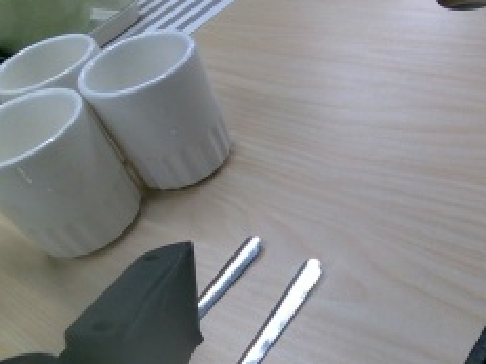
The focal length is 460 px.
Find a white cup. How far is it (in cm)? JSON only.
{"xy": [34, 154], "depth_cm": 19.7}
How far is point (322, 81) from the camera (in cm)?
31.1
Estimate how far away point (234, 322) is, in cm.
20.0
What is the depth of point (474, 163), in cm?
23.3
